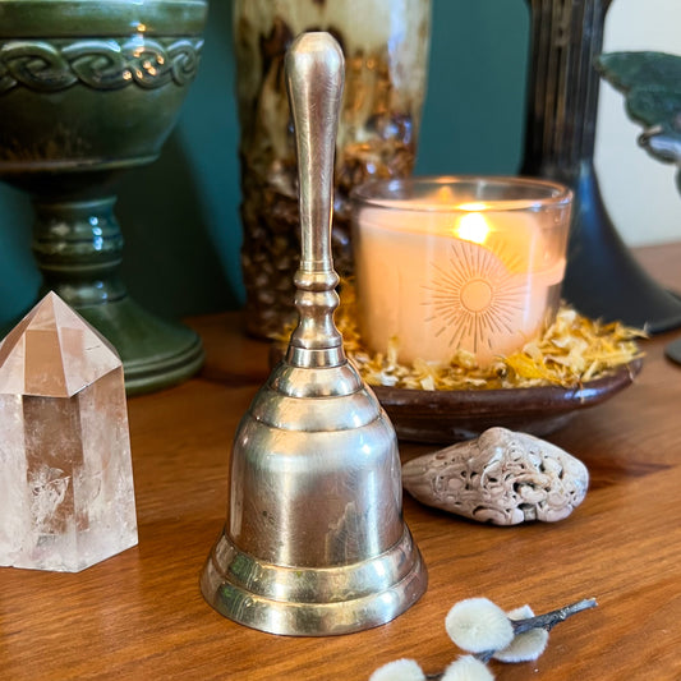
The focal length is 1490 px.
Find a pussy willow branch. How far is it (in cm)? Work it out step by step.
Pixel: (533, 624)
Endpoints: (427, 679), (594, 598)
Size in the image = √((594 − 427)² + (679 − 598)²) = 186 px
True size ≈ 4.1 cm
Distance from the camera = focal length × true size / size in the image = 1490 × 4.1 / 186 = 32.8 cm
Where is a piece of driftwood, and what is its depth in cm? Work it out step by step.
Pixel: (500, 479)
Endpoints: (403, 475), (588, 482)
Size in the image = √((588 − 403)² + (482 − 475)²) = 185 px
True size ≈ 4.7 cm
Distance from the camera = focal length × true size / size in the image = 1490 × 4.7 / 185 = 37.9 cm
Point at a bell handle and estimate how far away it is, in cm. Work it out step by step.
Pixel: (316, 193)
Endpoints: (316, 32), (316, 364)
Size in the image = 364 − 32 = 332 px
True size ≈ 7.3 cm
Distance from the camera = focal length × true size / size in the image = 1490 × 7.3 / 332 = 32.8 cm
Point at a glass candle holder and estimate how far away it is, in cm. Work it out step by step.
Pixel: (459, 263)
Endpoints: (357, 284), (566, 243)
Size in the image = √((566 − 357)² + (284 − 243)²) = 213 px
True size ≈ 6.2 cm
Distance from the camera = focal length × true size / size in the image = 1490 × 6.2 / 213 = 43.4 cm
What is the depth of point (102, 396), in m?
0.36
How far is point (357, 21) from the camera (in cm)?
49.0
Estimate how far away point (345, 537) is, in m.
0.34
